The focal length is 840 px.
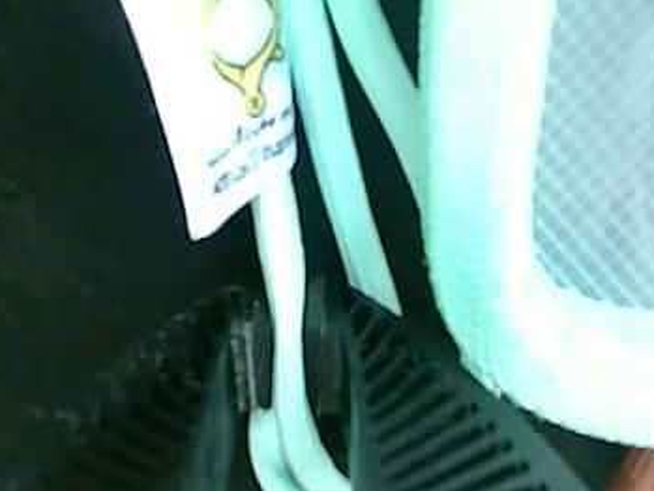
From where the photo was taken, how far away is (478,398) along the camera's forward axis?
4.05 inches

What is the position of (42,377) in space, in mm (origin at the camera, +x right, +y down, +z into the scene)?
(-51, 23, 154)

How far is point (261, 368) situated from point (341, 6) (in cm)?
5.6

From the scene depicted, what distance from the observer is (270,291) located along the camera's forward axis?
130 mm

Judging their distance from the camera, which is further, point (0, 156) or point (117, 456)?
point (0, 156)

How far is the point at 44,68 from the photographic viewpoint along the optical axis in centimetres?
12.7

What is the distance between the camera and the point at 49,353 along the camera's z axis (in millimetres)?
152

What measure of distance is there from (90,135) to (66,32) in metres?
0.016

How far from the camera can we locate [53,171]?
0.444 feet

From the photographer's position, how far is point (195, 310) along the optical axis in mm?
122

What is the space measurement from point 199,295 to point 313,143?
3.4cm

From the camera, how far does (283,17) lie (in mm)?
121

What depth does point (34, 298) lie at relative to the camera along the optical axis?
0.480 feet

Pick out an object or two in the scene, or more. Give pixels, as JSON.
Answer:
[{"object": "small white tag", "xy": [225, 75]}]

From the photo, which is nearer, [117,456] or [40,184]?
[117,456]

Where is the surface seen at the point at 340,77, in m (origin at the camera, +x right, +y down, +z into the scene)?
(0.002, -0.026, 0.131)

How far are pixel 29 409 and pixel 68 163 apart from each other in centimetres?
5.0
